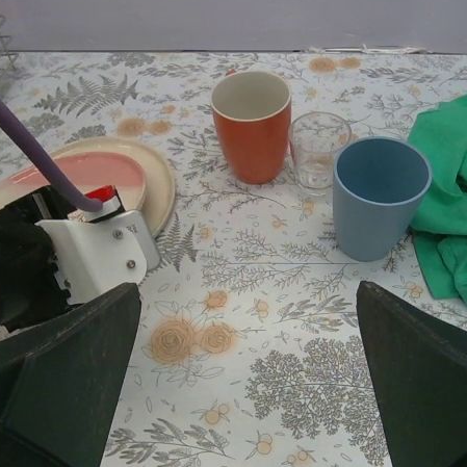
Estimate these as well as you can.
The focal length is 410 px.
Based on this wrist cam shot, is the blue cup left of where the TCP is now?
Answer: No.
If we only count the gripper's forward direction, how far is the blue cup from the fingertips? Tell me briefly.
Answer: Roughly 20.8cm.
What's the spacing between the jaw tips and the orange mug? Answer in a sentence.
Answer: The fingertips are 33.7cm from the orange mug.
